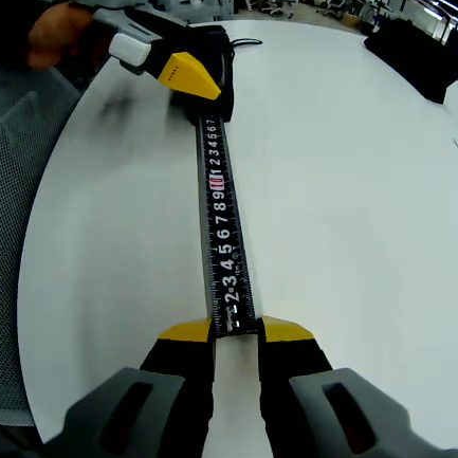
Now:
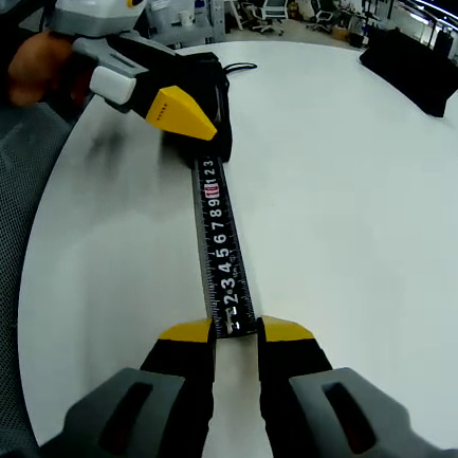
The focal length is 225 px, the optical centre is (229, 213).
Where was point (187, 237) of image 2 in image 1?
[190, 186]
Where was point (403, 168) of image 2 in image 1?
[398, 143]
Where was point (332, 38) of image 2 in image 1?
[342, 24]
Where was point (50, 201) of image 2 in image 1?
[59, 159]
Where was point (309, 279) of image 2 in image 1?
[302, 228]
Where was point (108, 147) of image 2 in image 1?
[117, 110]
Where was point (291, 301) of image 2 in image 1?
[284, 247]
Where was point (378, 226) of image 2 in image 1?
[369, 189]
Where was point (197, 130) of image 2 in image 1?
[203, 90]
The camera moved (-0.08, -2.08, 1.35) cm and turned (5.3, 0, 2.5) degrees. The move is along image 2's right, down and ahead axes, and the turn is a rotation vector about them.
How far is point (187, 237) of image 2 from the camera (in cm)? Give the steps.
Same point in image 1: (190, 186)
Lens distortion: small
With the camera's turn undone = (190, 186) rotated by (-5.3, 0, -2.5) degrees = (190, 209)
Parallax in y = 209 − 237 = -28 px
Pixels from centre = 209 − 213 = -4 px
Depth = (focal length × move down − pixels from centre × move ahead) / parallax = (225 × (-2.08) − (-4) × 1.35) / (-28) = (-468 − (-5.4)) / (-28) = -462.6 / (-28) = 16.5 cm
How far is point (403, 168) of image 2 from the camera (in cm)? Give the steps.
Same point in image 1: (398, 143)
Lens distortion: too large to triangulate
Depth ≈ 18.8 cm
